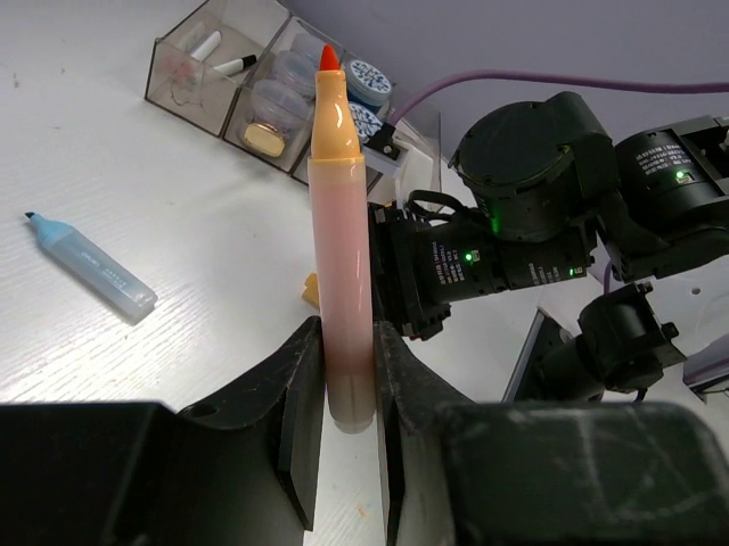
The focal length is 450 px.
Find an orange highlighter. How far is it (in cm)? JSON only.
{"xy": [337, 184], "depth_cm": 11.3}
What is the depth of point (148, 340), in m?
0.303
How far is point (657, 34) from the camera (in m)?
0.554
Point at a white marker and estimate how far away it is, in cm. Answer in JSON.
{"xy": [206, 48], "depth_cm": 51.8}
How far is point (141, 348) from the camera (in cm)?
29.8
